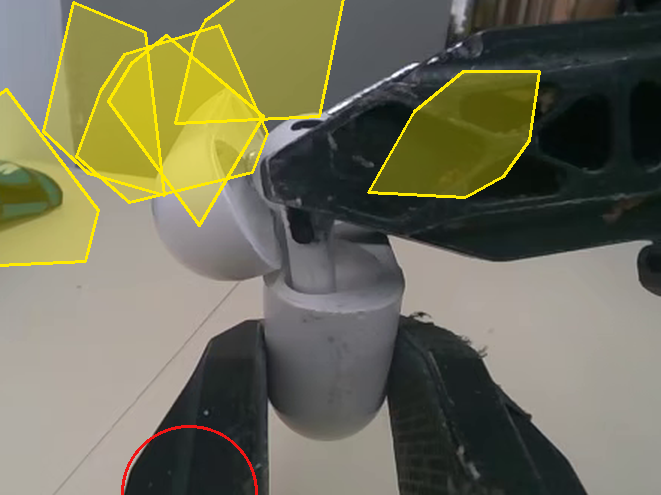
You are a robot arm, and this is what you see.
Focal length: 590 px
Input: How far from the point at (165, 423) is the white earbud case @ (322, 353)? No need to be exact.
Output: 2 cm
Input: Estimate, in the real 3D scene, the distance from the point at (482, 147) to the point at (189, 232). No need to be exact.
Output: 4 cm
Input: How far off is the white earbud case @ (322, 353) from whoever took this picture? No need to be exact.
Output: 8 cm
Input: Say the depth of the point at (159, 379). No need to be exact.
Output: 30 cm
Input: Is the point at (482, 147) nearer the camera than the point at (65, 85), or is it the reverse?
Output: The point at (482, 147)
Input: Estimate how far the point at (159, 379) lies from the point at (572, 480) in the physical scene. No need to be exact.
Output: 27 cm
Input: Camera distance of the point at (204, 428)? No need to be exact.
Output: 6 cm
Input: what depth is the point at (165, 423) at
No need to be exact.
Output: 7 cm
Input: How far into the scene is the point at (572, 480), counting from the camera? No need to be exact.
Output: 6 cm
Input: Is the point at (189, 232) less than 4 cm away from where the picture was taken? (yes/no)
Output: No
